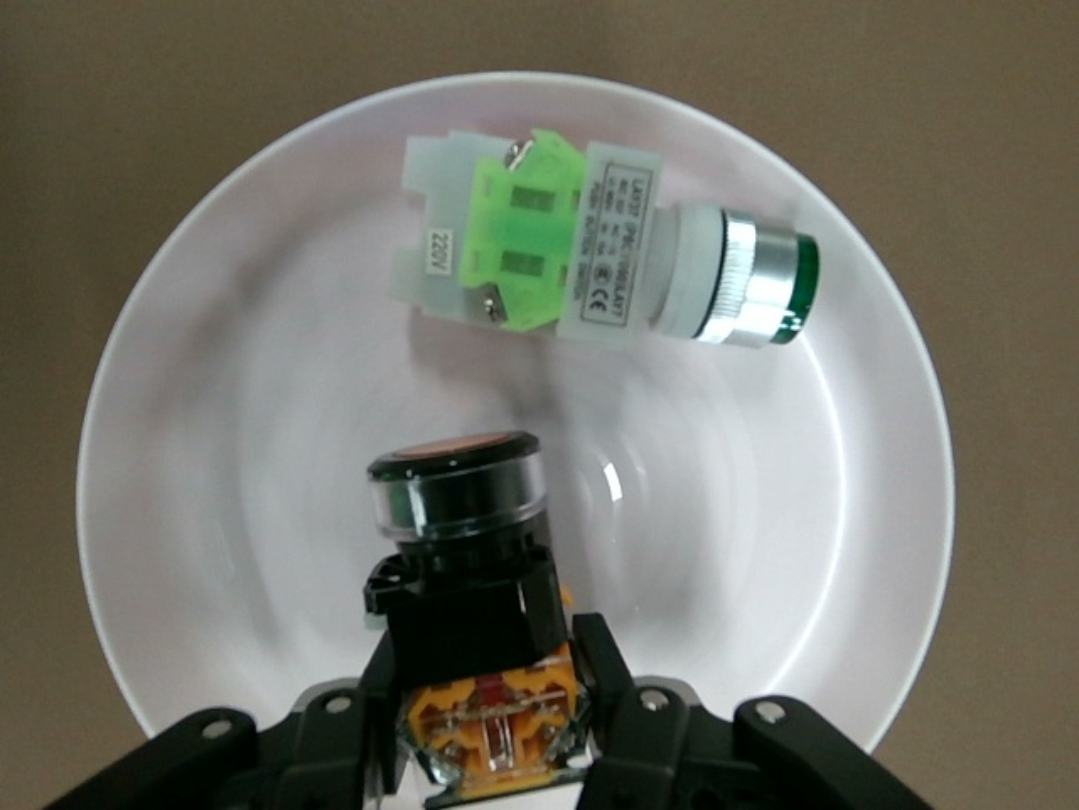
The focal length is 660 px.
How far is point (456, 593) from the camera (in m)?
0.120
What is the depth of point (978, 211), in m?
0.151
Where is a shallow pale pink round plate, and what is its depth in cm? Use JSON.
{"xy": [220, 437], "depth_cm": 14.9}
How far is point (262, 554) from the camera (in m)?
0.154
